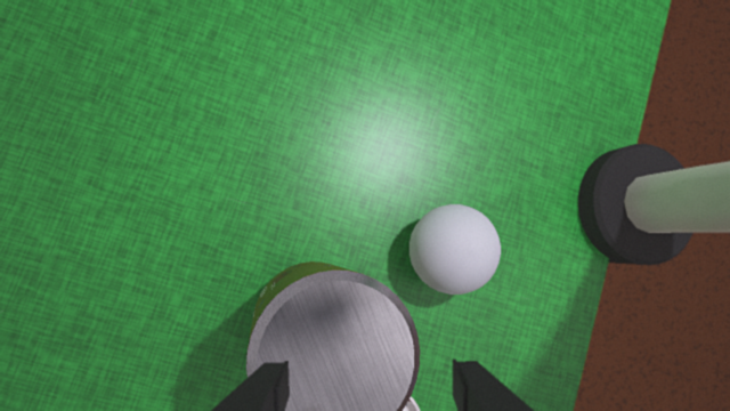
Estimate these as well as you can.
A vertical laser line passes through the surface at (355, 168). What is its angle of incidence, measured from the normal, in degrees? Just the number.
0
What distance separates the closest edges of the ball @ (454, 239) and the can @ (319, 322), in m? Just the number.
0.033
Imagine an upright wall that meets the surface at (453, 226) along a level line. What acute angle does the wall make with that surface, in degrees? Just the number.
53
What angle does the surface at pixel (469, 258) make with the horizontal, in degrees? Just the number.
12
